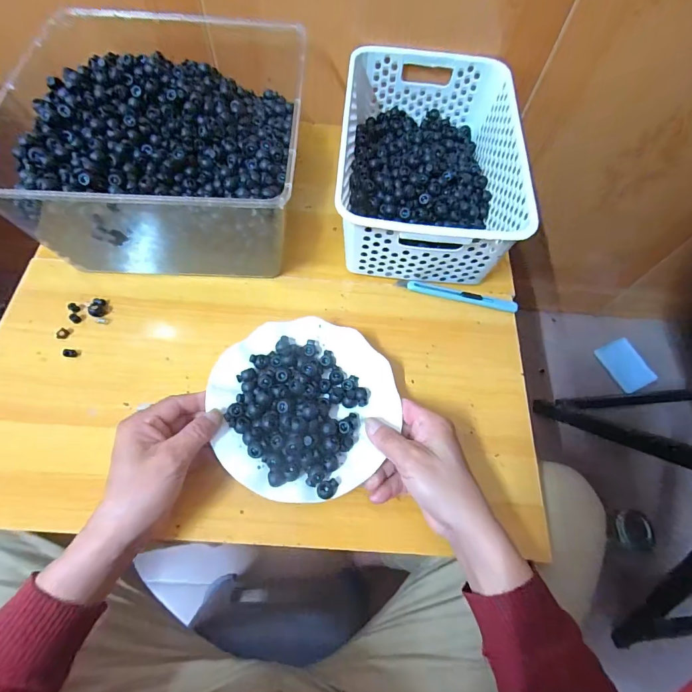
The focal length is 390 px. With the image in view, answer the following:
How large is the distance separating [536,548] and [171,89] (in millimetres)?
634

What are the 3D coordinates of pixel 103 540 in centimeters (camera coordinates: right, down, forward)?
(-18.1, 14.6, 29.4)

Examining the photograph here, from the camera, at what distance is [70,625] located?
11.18 inches

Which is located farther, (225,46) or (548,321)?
(548,321)

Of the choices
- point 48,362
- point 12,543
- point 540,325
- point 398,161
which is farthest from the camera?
point 540,325

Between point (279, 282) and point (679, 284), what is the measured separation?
1037 millimetres

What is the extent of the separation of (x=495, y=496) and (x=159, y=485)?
312mm

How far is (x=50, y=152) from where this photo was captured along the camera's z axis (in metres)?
0.412

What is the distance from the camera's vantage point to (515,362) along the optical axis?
453mm

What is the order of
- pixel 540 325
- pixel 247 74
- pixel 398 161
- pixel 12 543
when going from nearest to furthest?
pixel 12 543 < pixel 398 161 < pixel 247 74 < pixel 540 325

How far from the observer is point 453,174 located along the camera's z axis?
0.498 m

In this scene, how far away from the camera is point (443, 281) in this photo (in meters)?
0.489

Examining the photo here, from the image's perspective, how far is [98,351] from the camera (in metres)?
0.441

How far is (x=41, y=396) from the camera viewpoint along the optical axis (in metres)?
0.413

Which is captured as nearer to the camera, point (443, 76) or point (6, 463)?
point (6, 463)

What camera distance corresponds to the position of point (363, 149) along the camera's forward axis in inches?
20.65

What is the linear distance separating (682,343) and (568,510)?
0.861 m

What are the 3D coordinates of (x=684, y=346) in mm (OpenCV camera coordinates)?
(861, 1, 1001)

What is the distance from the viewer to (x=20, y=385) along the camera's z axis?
1.362 feet

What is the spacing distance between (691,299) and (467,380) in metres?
0.882

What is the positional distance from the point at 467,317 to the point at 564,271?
41.34 inches

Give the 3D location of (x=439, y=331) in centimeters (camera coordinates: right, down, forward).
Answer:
(11.1, -1.7, 46.9)

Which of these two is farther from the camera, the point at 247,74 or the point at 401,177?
the point at 247,74
